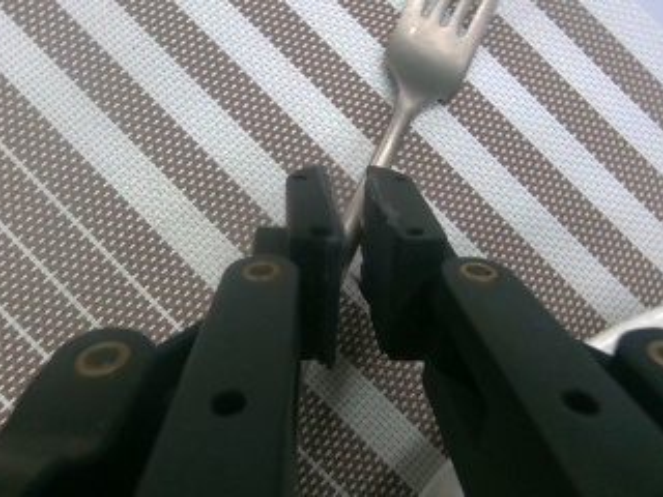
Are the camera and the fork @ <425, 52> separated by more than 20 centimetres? no
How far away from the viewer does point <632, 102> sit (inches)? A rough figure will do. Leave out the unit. 5
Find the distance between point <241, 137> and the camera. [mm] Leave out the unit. 116
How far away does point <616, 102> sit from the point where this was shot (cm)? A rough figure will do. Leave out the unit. 13
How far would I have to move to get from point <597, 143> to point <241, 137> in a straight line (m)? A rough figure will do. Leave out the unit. 0.10
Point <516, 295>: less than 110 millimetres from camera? yes
